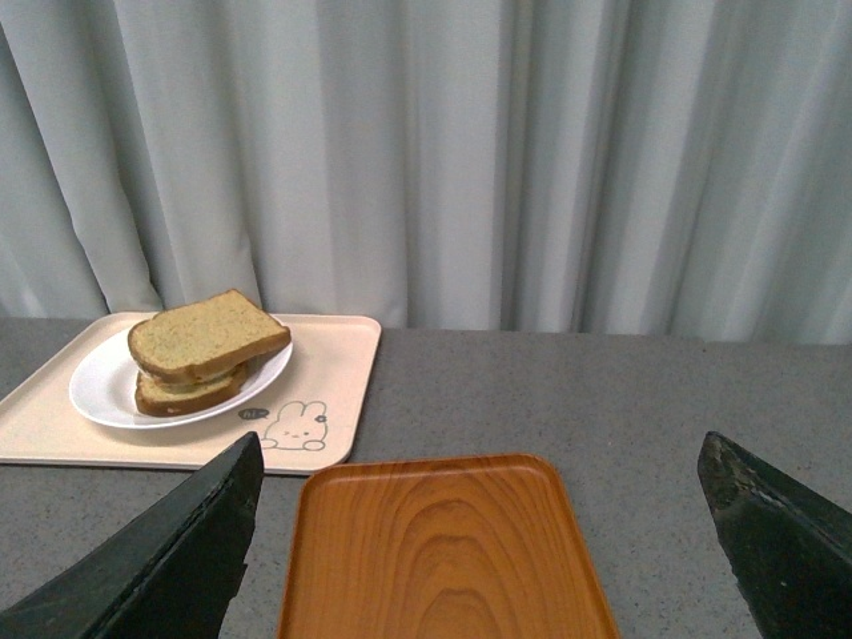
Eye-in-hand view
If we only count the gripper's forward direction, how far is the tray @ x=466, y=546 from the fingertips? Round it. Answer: 19 cm
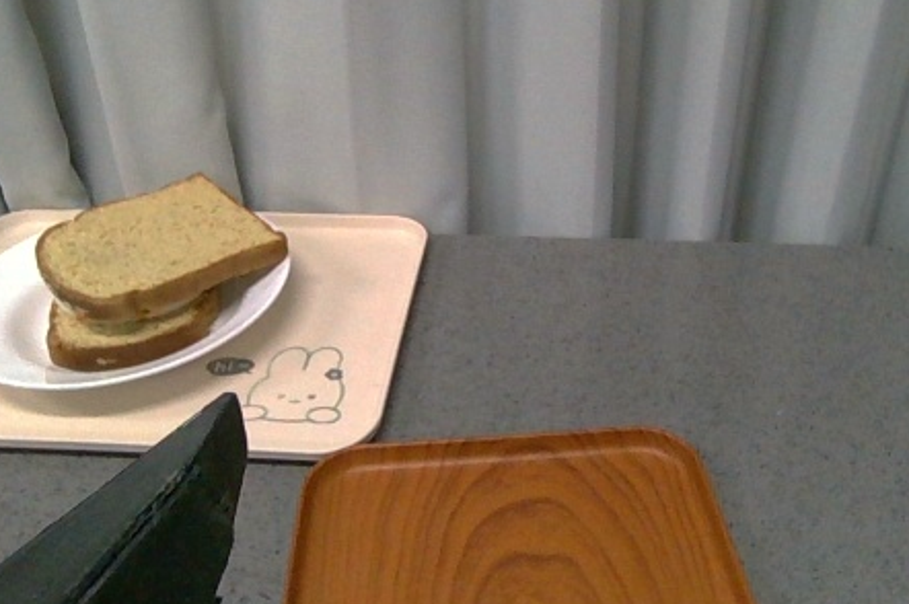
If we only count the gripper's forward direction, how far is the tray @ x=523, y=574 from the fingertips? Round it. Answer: 19 cm
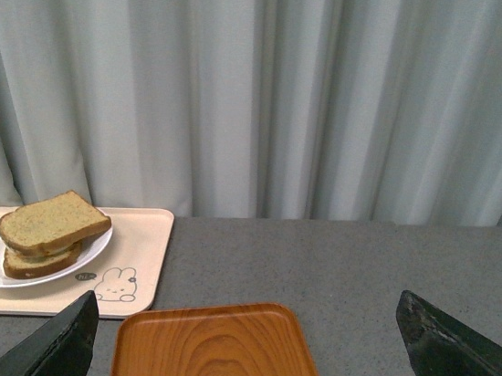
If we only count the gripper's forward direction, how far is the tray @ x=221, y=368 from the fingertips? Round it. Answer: 19 cm
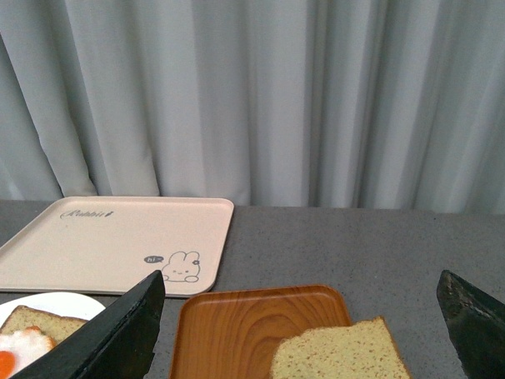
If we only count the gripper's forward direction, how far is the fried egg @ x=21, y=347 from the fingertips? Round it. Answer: 16 cm
